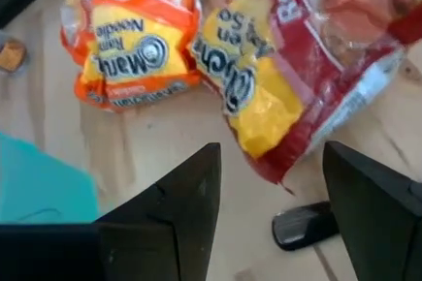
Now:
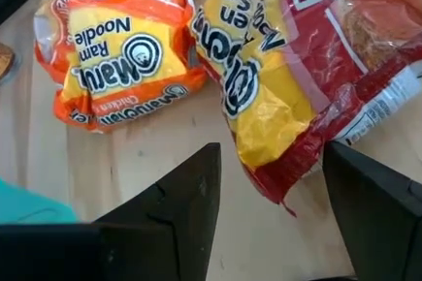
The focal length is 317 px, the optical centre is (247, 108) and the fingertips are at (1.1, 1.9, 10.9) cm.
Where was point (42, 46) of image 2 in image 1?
[67, 32]
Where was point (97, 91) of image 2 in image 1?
[111, 78]
